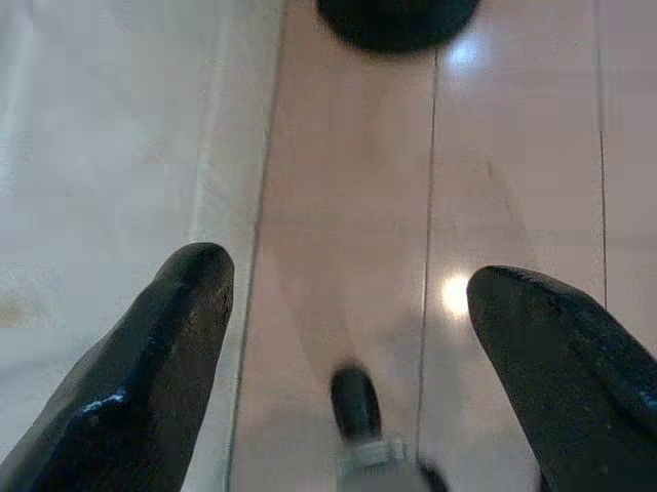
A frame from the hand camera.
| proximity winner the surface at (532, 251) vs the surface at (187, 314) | The surface at (187, 314). |
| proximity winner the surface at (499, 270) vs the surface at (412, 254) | The surface at (499, 270). |
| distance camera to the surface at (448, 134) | 71.9 centimetres. |
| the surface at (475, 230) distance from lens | 68.8 centimetres. |
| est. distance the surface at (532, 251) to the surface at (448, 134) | 24.1 centimetres. |
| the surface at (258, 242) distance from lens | 70.4 centimetres. |
